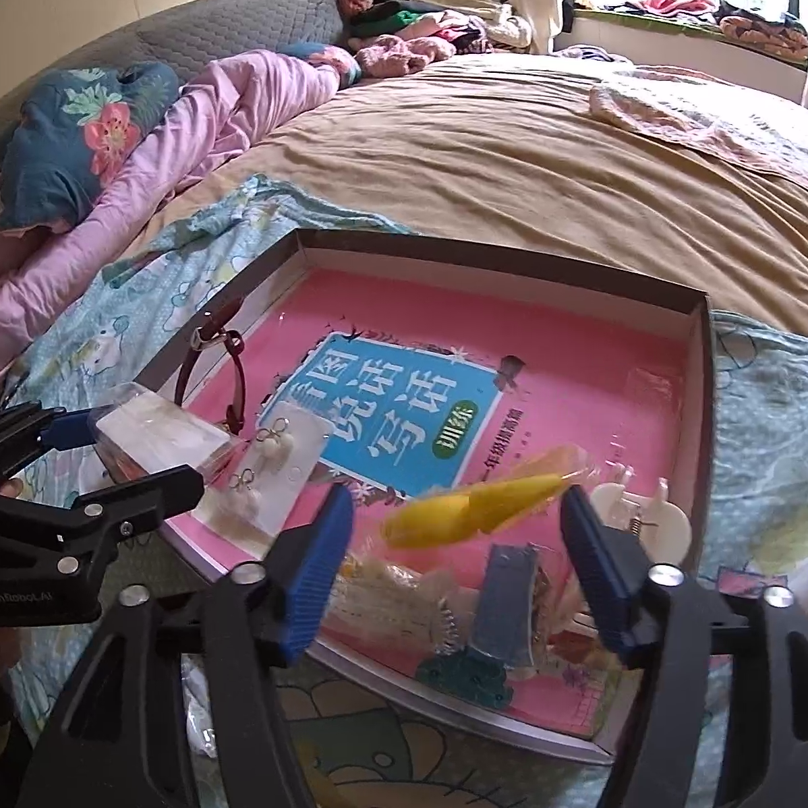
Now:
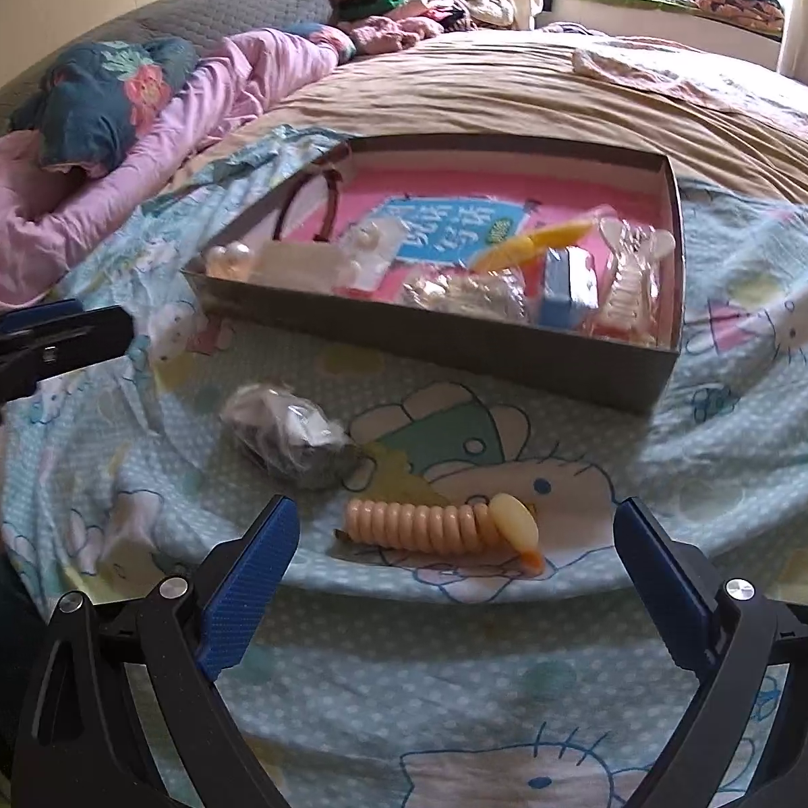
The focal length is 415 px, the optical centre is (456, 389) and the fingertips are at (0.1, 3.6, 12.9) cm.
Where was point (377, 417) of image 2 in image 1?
[284, 698]
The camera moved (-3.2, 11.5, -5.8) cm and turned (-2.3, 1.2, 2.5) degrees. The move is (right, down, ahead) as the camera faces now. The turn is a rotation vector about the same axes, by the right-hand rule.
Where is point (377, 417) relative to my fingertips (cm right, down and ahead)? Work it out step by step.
Match in image 1: (284, 698)
Lens distortion: too large to triangulate
Depth ≈ 18.9 cm
Right of the camera = (x − centre x) × depth / focal length = (377 − 456) × 18.9 / 415 = -3.6 cm
Down from the camera = (y − centre y) × depth / focal length = (417 − 389) × 18.9 / 415 = 1.3 cm
From the fingertips = (right, down, depth) − fingertips = (-3.6, 1.3, 18.9) − (0.1, 3.6, 12.9) = (-3.7, -2.3, 6.0) cm
Between the fingers? no
